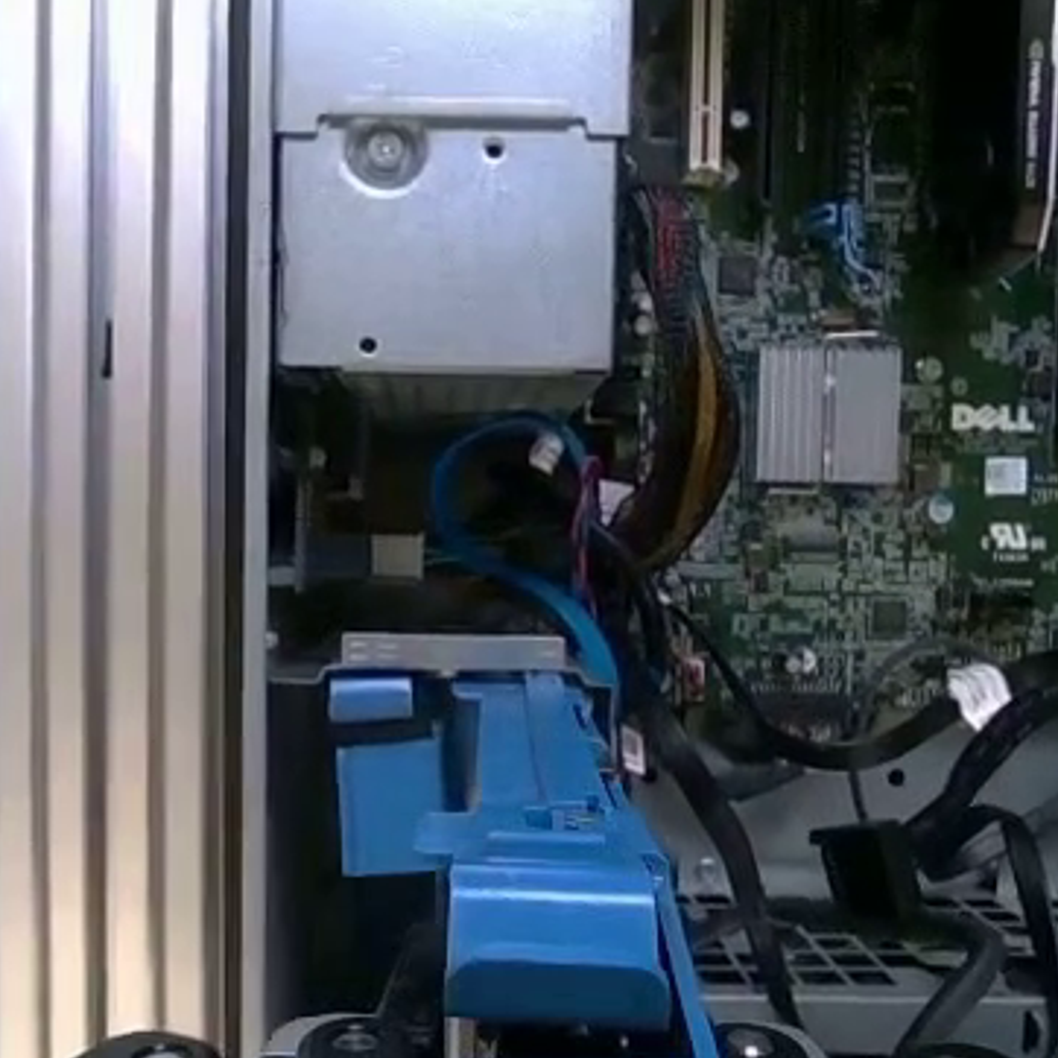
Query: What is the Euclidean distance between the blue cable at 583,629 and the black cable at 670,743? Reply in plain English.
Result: About 3 cm.
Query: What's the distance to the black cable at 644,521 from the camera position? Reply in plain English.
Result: 30 cm.
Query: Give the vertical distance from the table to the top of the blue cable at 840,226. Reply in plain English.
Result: It reaches 4 cm.
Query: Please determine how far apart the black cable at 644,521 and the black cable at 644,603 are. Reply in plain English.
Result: Approximately 2 cm.
